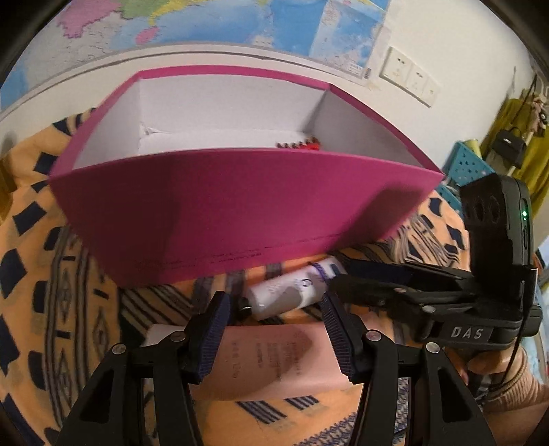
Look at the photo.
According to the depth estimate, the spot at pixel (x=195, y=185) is 8.0 centimeters from the camera.
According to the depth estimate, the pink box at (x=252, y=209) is 10.6 centimeters from the camera.
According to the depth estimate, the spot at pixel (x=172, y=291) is 13.7 centimeters from the camera.
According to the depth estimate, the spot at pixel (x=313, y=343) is 11.7 centimeters from the camera.
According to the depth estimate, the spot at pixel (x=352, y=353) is 6.9 centimeters from the camera.
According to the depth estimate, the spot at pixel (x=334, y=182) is 10.9 centimeters from the camera.
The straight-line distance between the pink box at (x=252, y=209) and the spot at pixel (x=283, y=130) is 27.9 centimeters.
